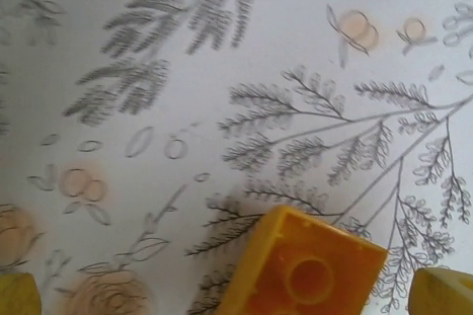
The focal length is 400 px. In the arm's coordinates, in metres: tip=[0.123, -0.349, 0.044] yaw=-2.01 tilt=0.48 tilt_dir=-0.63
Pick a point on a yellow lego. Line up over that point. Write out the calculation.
Yellow lego: at (306, 274)
Where the gripper would land: (213, 256)
Gap right in the image ≈ 0.023 m
Gap up in the image ≈ 0.000 m
Image right, in the arm's axes = (cos(yaw), sin(yaw)) = (cos(-2.01), sin(-2.01)) = (-0.425, -0.905)
Image up, in the arm's axes = (-sin(yaw), cos(yaw)) = (0.905, -0.425)
Move = gap right × image right + gap up × image up = 0.023 × (-0.425, -0.905) + 0.000 × (0.905, -0.425) = (-0.010, -0.021) m
Target = tip + move = (0.123, -0.349) + (-0.010, -0.021) = (0.113, -0.370) m
Length of the move = √((-0.010)² + (-0.021)²) = 0.023 m
Already lined up (within 0.02 m)? 0.023 ≥ 0.02, so no
